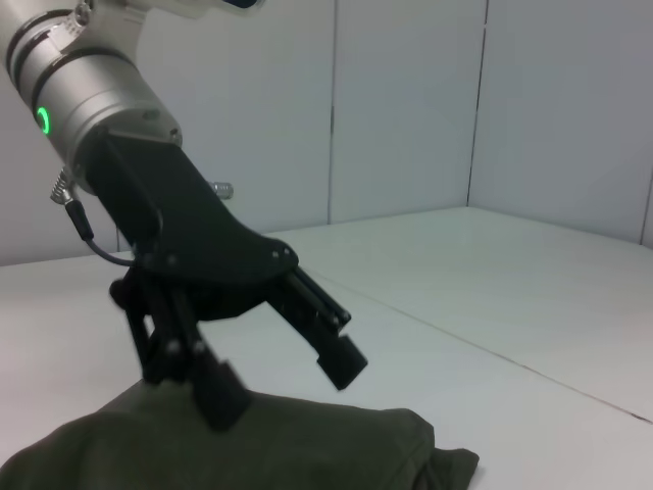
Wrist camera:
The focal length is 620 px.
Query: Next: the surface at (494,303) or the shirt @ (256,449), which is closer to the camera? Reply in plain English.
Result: Should be the shirt @ (256,449).
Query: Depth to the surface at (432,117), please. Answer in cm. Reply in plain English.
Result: The depth is 125.5 cm.
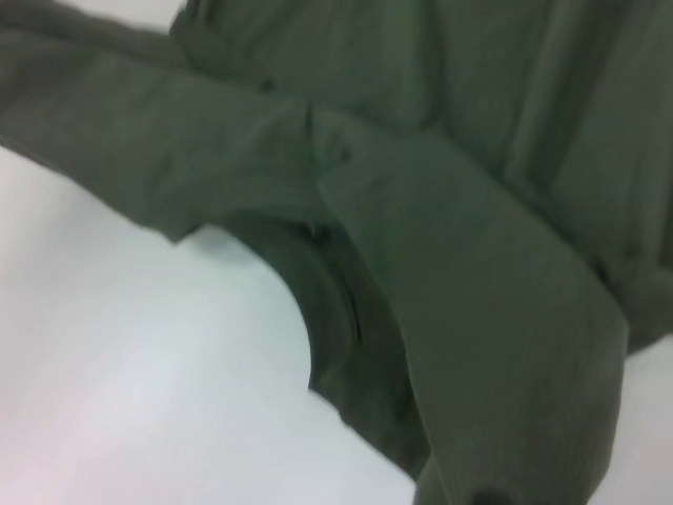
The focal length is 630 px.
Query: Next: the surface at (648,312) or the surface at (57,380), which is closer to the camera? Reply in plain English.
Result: Should be the surface at (648,312).
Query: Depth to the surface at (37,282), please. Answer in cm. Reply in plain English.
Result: The depth is 40.8 cm.
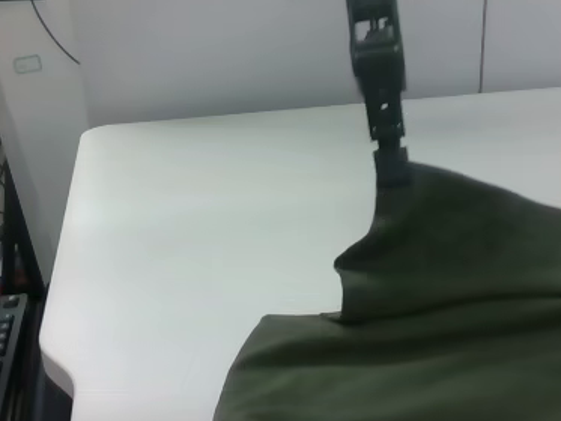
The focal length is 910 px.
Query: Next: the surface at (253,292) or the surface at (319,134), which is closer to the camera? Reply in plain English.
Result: Should be the surface at (253,292).
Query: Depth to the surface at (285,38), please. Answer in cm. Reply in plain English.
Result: The depth is 87.0 cm.
